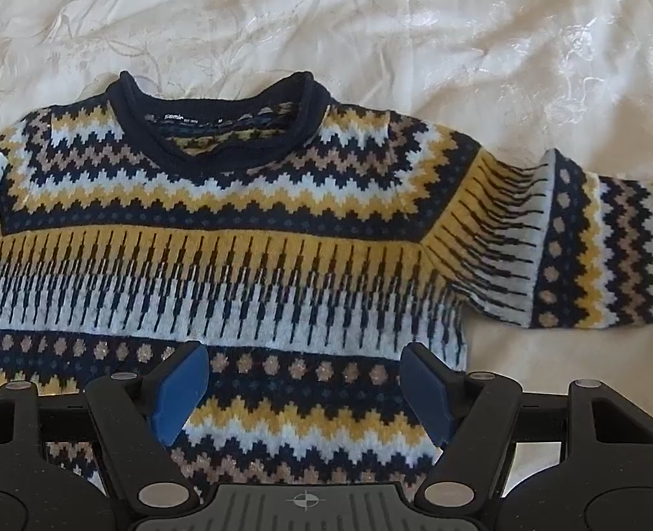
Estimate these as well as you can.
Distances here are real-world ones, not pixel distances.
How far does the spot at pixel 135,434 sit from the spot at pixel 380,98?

about 37.8 cm

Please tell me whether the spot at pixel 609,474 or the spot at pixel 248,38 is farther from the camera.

the spot at pixel 248,38

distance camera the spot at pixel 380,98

about 40.2 cm

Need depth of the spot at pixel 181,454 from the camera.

about 28.2 cm

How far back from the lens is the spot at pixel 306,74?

about 38.9 cm

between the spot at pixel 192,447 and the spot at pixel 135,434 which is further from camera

the spot at pixel 192,447

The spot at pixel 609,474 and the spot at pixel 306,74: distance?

about 38.5 cm

